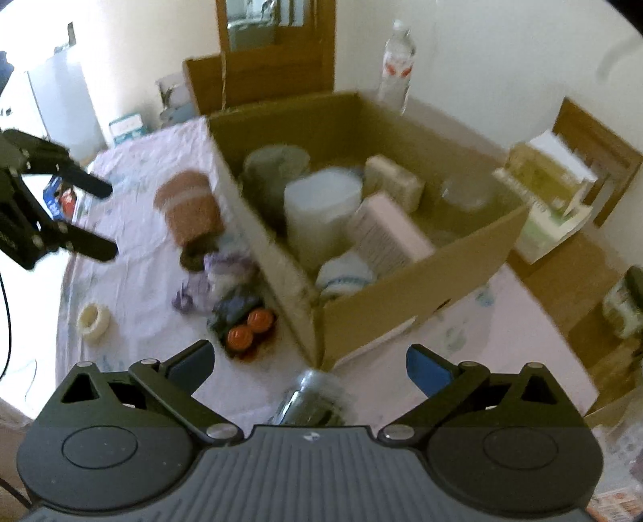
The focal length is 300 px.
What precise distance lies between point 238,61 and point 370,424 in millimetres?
775

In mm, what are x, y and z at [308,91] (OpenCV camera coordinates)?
(-8, -501, 703)

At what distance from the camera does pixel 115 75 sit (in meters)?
1.191

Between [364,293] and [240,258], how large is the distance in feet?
0.464

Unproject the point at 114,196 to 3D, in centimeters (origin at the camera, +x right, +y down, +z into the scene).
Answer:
(-31.1, -12.4, 38.6)

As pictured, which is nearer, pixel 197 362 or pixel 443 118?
pixel 197 362

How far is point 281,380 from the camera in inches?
8.83

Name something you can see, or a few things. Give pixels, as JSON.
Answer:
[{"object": "clear jar", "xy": [312, 402]}]

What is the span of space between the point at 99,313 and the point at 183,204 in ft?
0.477

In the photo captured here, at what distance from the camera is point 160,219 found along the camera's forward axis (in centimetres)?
34.8

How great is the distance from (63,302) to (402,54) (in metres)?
0.656

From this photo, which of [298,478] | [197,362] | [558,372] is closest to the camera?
[298,478]

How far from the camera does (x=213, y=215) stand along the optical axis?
1.028ft

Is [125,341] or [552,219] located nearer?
[125,341]

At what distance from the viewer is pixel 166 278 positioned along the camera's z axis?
288 mm

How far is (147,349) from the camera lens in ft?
0.779

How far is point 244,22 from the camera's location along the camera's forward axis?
7.061ft

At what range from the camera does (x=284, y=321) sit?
256 mm
